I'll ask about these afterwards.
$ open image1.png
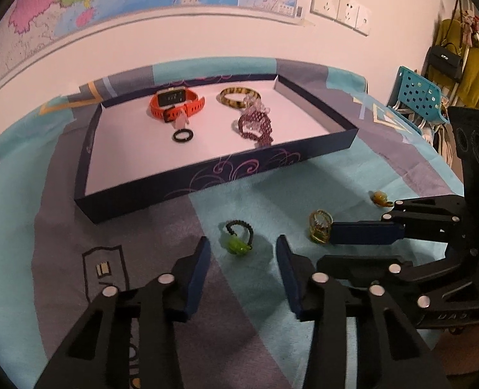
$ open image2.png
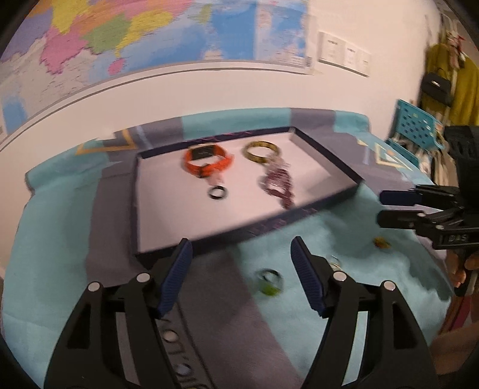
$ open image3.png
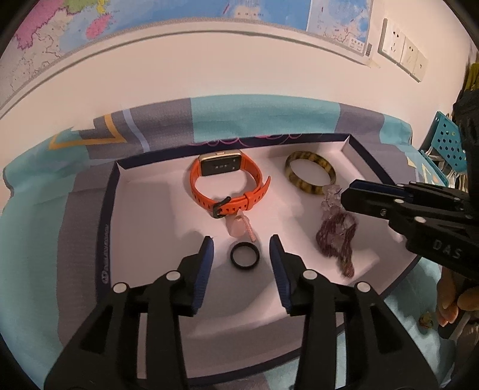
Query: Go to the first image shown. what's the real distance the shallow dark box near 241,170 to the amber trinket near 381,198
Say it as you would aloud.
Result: Fifteen centimetres.
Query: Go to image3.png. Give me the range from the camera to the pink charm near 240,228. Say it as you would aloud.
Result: Fourteen centimetres.
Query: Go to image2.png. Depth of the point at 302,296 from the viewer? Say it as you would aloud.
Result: Fourteen centimetres.
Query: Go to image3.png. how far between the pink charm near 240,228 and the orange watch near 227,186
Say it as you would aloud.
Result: Five centimetres.
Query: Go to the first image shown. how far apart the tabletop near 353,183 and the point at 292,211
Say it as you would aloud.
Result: Nine centimetres.
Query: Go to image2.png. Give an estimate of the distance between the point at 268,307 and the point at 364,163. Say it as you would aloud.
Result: Thirty-four centimetres.
